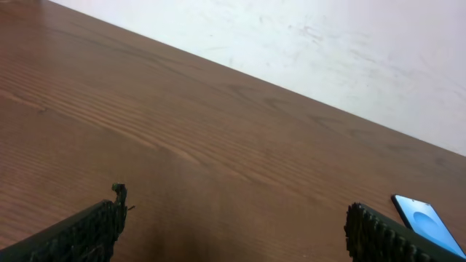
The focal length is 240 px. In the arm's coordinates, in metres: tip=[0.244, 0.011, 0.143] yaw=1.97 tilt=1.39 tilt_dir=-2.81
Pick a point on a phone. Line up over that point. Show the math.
Phone: pixel (427, 220)
Spot straight below the gripper: below the image
Error right in the image ≈ 0.361 m
Error up in the image ≈ 0.151 m
Image right, in the arm's axes = (cos(yaw), sin(yaw)) = (cos(1.97), sin(1.97)) = (-0.389, 0.921)
Image up, in the arm's axes = (-sin(yaw), cos(yaw)) = (-0.921, -0.389)
Move = error right × image right + error up × image up = 0.361 × (-0.389, 0.921) + 0.151 × (-0.921, -0.389) = (-0.279, 0.274) m
New position = tip + move = (0.244, 0.011) + (-0.279, 0.274) = (-0.035, 0.285) m
Length of the move = √((-0.279)² + 0.274²) = 0.391 m
Lined up before moving (within 0.02 m)? 0.391 ≥ 0.02, so no
